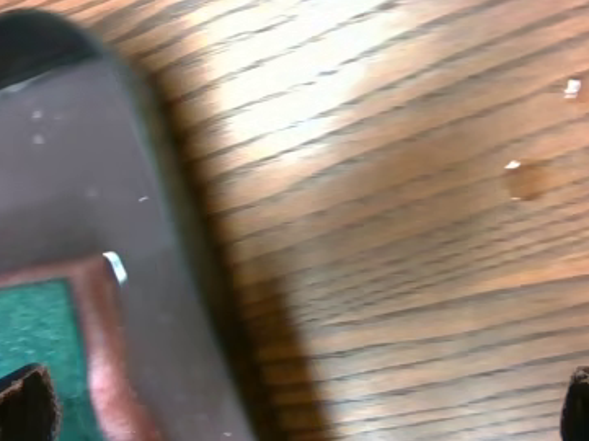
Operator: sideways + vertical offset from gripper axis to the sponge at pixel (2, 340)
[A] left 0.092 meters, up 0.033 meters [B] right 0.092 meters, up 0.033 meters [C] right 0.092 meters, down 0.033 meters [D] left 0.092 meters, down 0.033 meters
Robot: D
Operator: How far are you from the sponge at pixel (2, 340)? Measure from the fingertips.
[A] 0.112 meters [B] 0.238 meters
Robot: A
